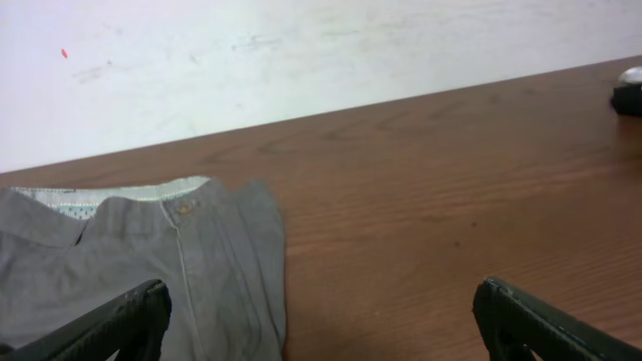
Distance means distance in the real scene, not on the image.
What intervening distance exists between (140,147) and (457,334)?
0.567m

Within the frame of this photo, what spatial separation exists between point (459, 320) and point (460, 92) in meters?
0.534

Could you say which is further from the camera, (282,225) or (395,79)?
(395,79)

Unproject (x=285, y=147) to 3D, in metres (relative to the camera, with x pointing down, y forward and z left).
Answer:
(-0.053, 0.532, 0.062)

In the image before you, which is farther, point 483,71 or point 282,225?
point 483,71

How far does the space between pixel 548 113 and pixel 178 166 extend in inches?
24.72

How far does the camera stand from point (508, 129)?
0.522m

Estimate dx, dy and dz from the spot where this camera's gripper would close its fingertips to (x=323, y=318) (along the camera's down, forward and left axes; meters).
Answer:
(0.082, 0.178, -0.001)

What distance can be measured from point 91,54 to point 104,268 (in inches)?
14.73

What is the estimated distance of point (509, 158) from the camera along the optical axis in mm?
452

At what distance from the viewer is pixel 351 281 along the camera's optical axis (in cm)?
30.3

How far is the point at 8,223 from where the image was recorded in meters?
0.305

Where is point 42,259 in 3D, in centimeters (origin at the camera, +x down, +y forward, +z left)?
(7.2, 29.3, 25.6)

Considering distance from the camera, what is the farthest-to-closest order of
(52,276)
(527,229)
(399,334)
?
(527,229), (52,276), (399,334)

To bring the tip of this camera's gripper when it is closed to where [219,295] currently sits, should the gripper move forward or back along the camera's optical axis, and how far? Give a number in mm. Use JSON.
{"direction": "forward", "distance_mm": 154}

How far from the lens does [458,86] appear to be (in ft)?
2.276

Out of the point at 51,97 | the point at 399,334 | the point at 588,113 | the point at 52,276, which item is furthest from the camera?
the point at 588,113

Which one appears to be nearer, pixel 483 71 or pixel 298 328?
pixel 298 328

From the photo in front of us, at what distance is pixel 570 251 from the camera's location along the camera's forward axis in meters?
0.312

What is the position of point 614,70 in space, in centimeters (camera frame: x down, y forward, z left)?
(-24.3, 71.1, -64.2)

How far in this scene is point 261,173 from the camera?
46.9 centimetres

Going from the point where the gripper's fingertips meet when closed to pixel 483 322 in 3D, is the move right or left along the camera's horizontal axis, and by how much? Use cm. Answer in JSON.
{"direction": "right", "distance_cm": 4.6}

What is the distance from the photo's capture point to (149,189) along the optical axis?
357mm

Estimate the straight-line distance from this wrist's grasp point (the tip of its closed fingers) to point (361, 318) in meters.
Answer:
0.197

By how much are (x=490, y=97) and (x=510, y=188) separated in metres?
0.311

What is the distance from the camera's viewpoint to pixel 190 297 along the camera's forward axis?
0.248m

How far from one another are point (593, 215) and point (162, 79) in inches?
24.45
